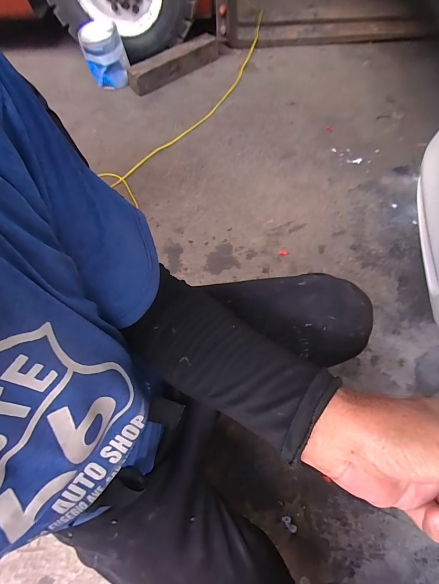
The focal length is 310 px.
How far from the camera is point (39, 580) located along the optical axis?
605mm

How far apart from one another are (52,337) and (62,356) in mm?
16

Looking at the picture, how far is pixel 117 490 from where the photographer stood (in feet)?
1.139

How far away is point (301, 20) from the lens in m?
1.600

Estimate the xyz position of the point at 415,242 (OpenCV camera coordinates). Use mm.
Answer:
(582, -146, 926)

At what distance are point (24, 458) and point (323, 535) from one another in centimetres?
64.5

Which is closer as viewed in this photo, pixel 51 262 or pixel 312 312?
pixel 51 262

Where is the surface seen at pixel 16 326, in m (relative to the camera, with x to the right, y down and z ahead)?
(-0.108, 0.018, 0.167)

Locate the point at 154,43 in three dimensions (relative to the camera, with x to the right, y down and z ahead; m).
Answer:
(-0.282, -1.082, 1.354)

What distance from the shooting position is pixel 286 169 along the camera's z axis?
1128 mm

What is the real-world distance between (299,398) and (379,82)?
5.288ft

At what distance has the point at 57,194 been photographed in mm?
188

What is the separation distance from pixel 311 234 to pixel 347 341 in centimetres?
66.9

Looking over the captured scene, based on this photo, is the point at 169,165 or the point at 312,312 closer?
the point at 312,312

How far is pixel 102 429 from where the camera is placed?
0.262 metres

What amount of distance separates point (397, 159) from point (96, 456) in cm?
127.2

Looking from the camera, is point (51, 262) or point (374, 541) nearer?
point (51, 262)

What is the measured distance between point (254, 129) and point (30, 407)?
4.239ft

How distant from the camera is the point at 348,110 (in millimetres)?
1323

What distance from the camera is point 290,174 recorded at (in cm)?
109.2

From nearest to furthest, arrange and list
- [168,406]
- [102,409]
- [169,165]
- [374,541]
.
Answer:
[102,409] < [168,406] < [374,541] < [169,165]

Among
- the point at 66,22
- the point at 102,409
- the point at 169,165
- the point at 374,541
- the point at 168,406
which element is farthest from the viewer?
the point at 66,22

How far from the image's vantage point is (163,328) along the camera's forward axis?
0.935 feet
